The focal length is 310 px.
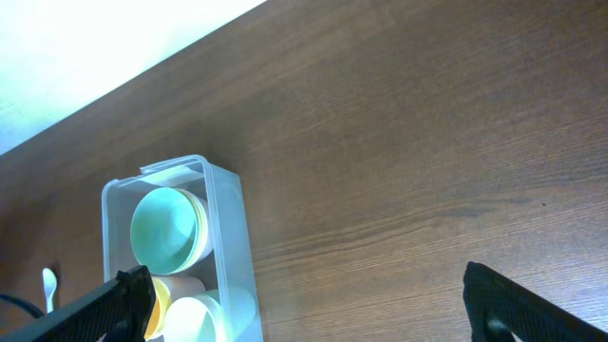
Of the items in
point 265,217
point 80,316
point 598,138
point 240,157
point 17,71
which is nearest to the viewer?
point 80,316

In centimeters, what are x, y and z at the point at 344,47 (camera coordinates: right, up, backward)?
(6.3, 17.8, -45.0)

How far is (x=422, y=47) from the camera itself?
41.0cm

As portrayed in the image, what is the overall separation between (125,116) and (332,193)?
1.443ft

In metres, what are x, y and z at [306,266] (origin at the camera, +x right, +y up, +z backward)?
(0.007, -0.131, -0.419)

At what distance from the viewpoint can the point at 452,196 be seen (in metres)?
0.369

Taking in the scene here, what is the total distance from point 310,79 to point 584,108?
33.1cm

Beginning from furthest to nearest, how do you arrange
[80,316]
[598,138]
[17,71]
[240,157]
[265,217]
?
1. [17,71]
2. [240,157]
3. [265,217]
4. [598,138]
5. [80,316]

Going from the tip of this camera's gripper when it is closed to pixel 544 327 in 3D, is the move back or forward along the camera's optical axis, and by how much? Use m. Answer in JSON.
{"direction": "back", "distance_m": 0.031}

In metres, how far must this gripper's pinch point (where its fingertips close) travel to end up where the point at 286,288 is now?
0.354

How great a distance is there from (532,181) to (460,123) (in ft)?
0.334

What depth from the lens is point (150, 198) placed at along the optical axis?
1.453ft

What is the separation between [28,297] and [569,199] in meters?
0.906

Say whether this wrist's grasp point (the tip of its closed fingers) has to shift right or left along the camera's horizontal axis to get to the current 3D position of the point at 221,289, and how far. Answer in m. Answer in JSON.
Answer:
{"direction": "left", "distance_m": 0.091}

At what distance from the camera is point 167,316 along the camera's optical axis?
35.4 centimetres

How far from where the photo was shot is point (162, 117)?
55.7 centimetres

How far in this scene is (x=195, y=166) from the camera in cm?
41.7

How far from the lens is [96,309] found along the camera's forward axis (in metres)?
0.070

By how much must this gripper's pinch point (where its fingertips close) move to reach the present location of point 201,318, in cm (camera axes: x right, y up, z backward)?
(-11.0, -13.1, -24.6)

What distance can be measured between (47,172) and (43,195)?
1.92 inches

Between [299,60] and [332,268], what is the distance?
0.309m

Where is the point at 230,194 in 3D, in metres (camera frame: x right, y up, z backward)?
(-0.100, -0.034, -0.433)

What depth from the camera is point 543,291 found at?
12.71 inches

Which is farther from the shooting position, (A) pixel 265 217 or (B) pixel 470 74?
(A) pixel 265 217

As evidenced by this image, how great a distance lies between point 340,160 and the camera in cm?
42.6

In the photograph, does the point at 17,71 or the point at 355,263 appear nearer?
the point at 355,263
